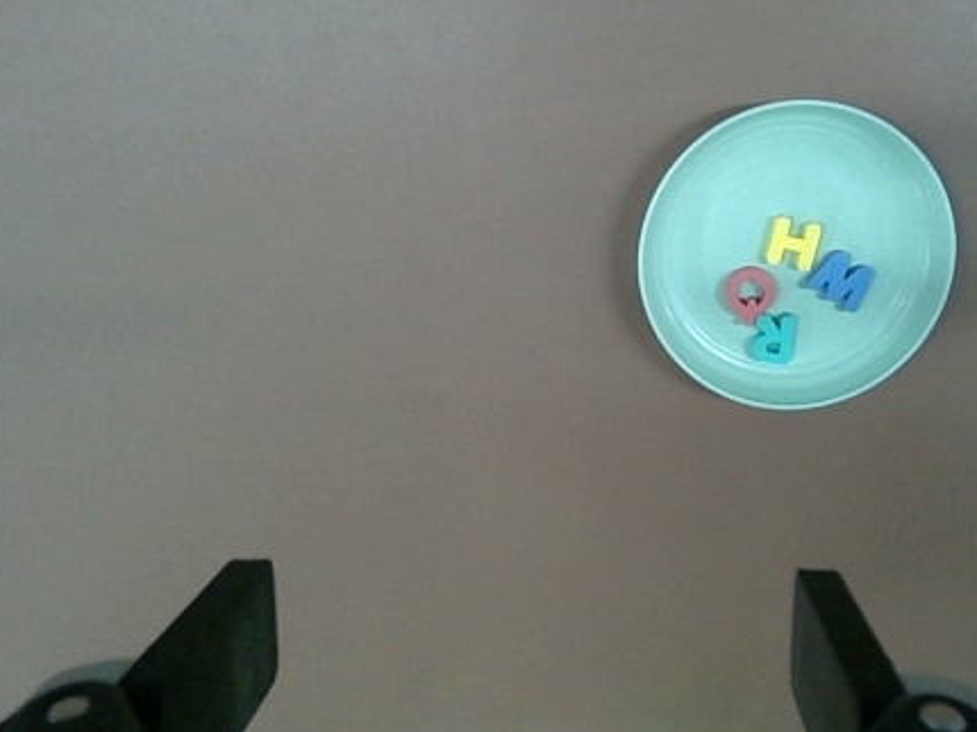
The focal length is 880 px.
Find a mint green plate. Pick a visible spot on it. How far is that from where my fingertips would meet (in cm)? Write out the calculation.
Where the fingertips would meet: at (535, 613), depth ≈ 16.4 cm
Mint green plate: at (823, 162), depth ≈ 56.0 cm
Ahead = object depth − fingertip depth = 56.0 − 16.4 = 39.6 cm
Right of the fingertips ≈ 15.8 cm
Down from the fingertips ≈ -13.7 cm
Distance = √(ahead² + right² + down²) = √(39.6² + 15.8² + (-13.7)²) = 44.8 cm
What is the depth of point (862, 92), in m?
0.552
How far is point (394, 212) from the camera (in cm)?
57.3
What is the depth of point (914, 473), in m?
0.618
